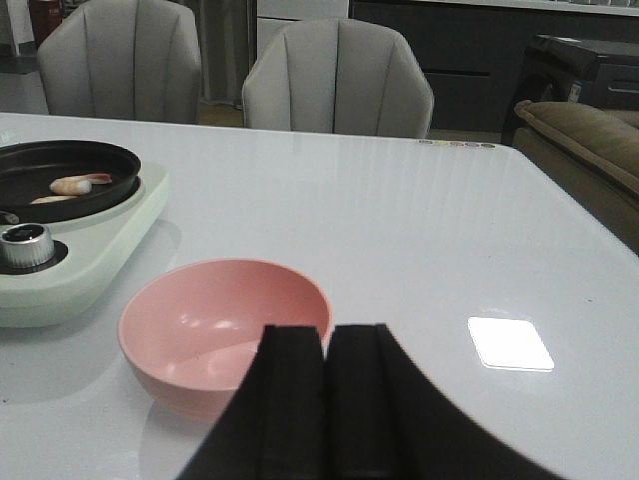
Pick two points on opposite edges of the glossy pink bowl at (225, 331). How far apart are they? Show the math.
Actual size ~ 13.0 cm
Edges: (139, 380), (298, 273)
Apparent size = sqrt((298 - 139)**2 + (380 - 273)**2) = 192 px
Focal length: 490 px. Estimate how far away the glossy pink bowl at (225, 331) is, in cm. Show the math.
Depth = focal length * actual size / apparent size = 490 * 13.0 / 192 = 33.2 cm
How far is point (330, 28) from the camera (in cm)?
133.4
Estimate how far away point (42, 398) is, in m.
0.325
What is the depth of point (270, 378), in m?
0.090
